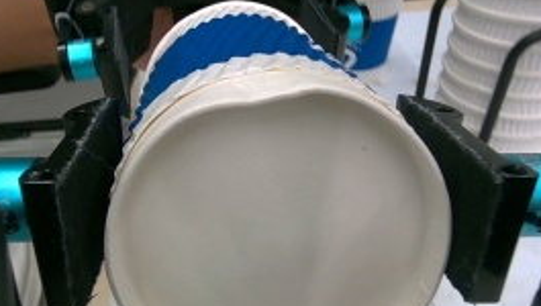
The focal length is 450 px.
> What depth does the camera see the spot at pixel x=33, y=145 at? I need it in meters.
Somewhere near 1.403 m.
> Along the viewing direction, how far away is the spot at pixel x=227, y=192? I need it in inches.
Depth: 2.8 in.
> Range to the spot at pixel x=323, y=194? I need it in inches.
Its depth is about 2.9 in.
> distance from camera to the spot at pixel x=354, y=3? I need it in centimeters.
That's 17.5 cm.
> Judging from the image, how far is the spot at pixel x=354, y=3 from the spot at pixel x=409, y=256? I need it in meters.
~0.121 m
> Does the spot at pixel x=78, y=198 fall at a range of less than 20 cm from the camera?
yes
